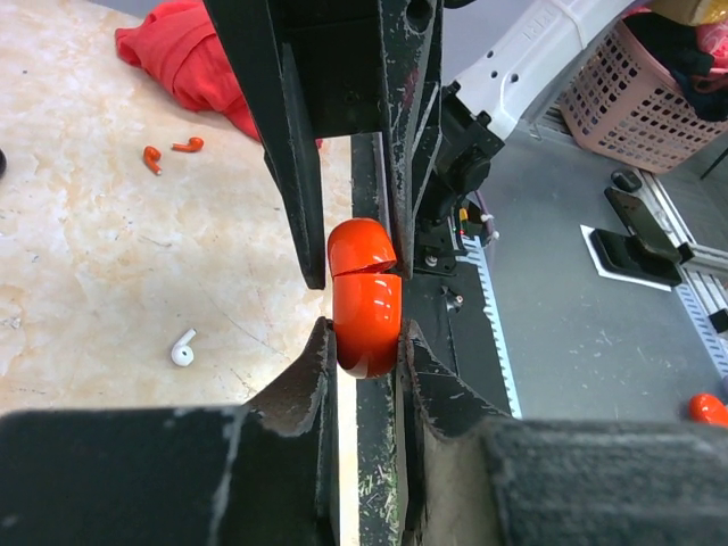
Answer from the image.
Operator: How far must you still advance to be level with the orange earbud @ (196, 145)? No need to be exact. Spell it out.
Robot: thirty-three centimetres
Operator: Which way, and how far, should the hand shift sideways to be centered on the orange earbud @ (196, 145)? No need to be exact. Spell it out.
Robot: left nineteen centimetres
